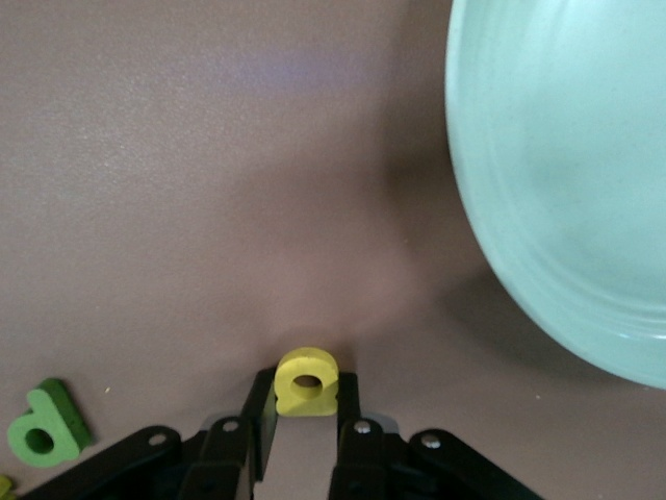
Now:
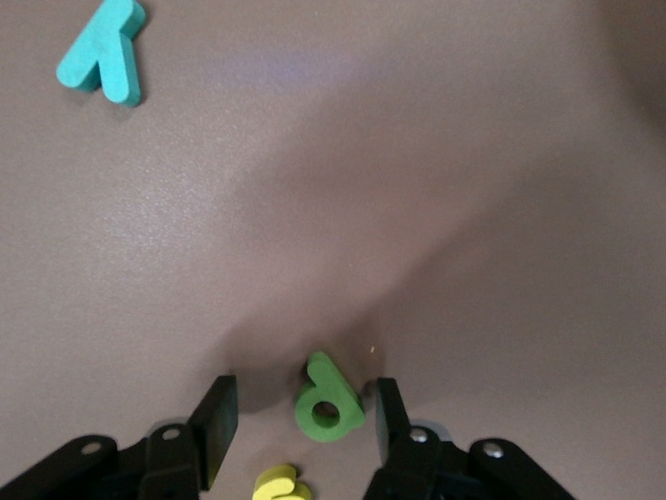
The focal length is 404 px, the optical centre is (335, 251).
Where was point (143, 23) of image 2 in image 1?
out of view
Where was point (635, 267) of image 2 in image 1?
[371, 381]
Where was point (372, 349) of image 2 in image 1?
[107, 389]
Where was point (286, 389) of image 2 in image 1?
[16, 405]
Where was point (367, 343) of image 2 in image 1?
[104, 382]
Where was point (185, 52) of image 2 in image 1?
out of view
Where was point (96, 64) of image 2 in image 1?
out of view
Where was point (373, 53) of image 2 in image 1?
[153, 114]
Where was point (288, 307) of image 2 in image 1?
[29, 330]
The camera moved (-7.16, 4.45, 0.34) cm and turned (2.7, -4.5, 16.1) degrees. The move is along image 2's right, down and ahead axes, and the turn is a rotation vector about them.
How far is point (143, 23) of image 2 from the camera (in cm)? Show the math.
Match in image 1: out of view, so can't triangulate
Estimated depth ≈ 13.3 cm
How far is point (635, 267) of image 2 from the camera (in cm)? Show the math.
Match in image 1: (371, 381)
Lens distortion: small
Without the rotation = (371, 381) rotated by (-2.7, 4.5, -16.1) degrees = (442, 384)
Shift in x = 442 - 635 = -193 px
Pixels from centre = 442 - 335 = 107 px
Depth = (focal length * move right - pixels from centre * move ahead) / shift = (404 * (-7.16) - 107 * 0.34) / (-193) = (-2892.64 - 36.38) / (-193) = -2929.02 / (-193) = 15.2 cm
